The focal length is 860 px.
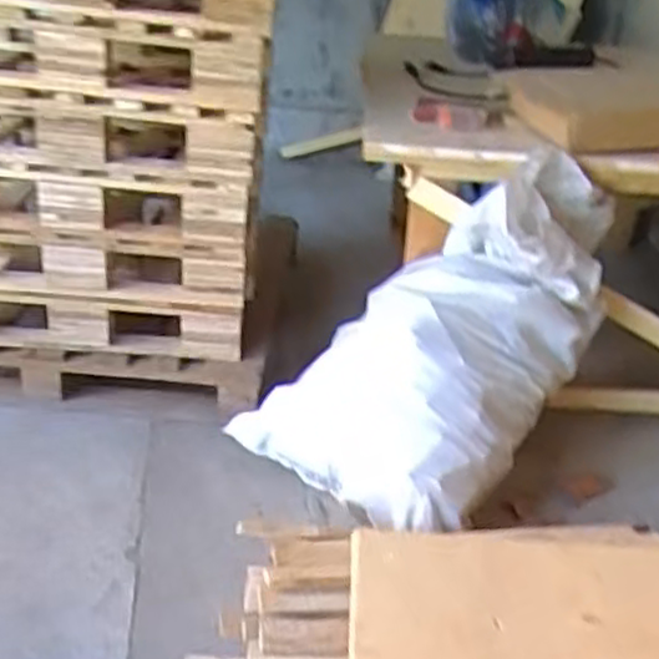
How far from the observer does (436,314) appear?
1536 millimetres

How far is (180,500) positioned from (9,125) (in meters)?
0.863

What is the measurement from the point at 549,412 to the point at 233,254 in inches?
30.71

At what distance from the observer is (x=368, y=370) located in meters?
1.537

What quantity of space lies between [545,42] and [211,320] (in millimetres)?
1614

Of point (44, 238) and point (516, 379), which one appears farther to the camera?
point (44, 238)

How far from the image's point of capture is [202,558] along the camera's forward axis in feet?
4.797

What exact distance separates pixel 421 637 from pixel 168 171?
1280 millimetres

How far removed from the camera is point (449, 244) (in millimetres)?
1736

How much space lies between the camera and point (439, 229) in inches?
71.17

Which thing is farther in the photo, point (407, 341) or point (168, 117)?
point (168, 117)

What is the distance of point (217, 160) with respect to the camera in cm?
171.1

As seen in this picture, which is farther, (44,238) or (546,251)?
(44,238)

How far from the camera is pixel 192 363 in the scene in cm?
186.9

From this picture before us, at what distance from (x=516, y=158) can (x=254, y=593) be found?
952mm

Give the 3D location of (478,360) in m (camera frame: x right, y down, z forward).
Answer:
(0.265, 0.055, 1.509)

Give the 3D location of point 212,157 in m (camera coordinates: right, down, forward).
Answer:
(-0.230, -0.339, 1.694)

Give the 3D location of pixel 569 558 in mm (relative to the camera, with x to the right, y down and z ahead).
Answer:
(186, 177, 659)

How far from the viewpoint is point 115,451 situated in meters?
1.707

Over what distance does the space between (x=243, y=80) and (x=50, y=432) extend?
813 millimetres

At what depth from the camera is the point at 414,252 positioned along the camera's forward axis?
180.8cm
